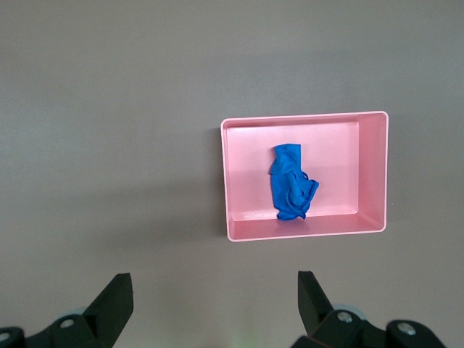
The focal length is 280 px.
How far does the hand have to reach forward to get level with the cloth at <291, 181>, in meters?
0.41

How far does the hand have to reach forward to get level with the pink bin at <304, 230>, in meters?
0.40

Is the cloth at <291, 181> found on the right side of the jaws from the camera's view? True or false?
True.

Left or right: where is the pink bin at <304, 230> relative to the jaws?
right

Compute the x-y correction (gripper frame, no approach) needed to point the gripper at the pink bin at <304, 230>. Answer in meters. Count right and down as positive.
(0.16, 0.10)

